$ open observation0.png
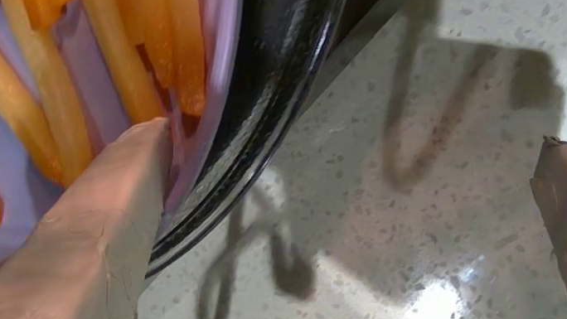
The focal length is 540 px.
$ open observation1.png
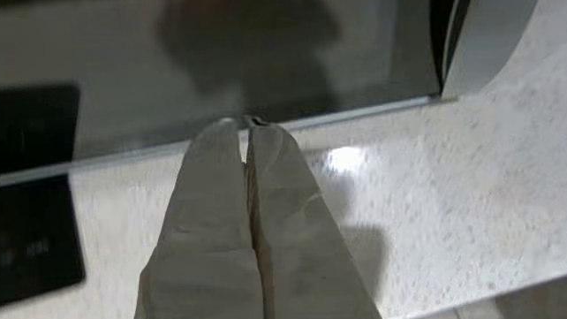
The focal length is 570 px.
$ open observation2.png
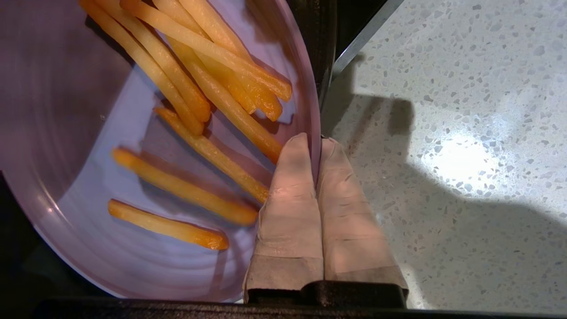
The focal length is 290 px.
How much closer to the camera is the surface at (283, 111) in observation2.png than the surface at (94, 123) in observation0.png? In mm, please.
25 millimetres

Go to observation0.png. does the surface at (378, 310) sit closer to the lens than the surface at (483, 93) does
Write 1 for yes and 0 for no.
0

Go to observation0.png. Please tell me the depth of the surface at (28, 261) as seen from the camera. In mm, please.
86 millimetres

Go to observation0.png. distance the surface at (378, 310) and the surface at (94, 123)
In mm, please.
126 millimetres

